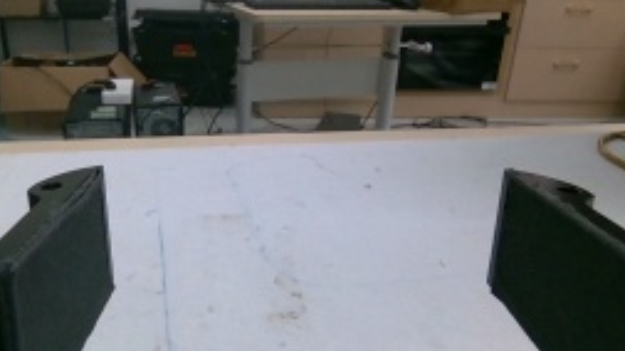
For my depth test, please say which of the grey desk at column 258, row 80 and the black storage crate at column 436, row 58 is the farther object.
the black storage crate

